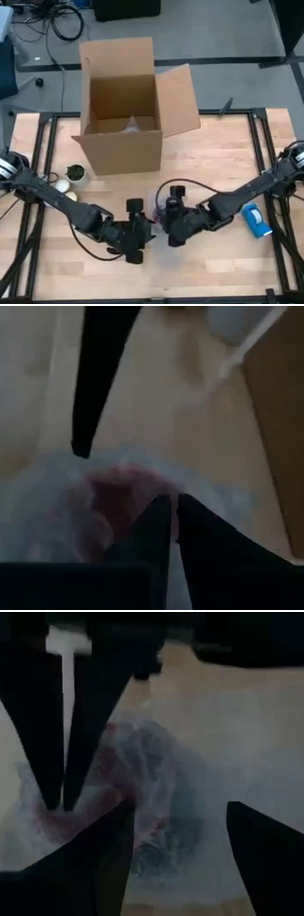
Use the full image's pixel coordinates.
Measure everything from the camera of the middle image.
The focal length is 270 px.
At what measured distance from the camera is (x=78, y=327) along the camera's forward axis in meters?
0.289

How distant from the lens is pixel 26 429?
224mm

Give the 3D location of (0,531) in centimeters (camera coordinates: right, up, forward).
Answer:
(-10.6, -5.2, 18.7)

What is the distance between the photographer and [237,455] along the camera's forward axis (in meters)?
0.308

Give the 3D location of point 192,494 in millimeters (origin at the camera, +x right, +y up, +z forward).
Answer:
(38, -35, 263)

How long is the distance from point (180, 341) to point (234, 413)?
0.114 meters

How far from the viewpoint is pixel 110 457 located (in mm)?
244

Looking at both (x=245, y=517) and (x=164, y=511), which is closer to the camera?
(x=164, y=511)

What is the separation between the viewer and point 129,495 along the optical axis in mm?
236

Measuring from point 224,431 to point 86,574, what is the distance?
299 mm

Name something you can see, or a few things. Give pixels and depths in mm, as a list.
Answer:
- bubble wrap (149, 487): 247 mm

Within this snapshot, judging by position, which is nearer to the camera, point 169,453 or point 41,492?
point 41,492

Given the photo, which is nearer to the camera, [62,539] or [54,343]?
[62,539]

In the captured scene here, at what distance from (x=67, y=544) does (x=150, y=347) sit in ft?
0.775

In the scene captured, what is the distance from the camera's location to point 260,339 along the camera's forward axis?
32.4 centimetres

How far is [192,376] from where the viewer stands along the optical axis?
331mm

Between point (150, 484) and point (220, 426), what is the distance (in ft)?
0.393

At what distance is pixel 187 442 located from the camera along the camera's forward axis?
0.287 meters
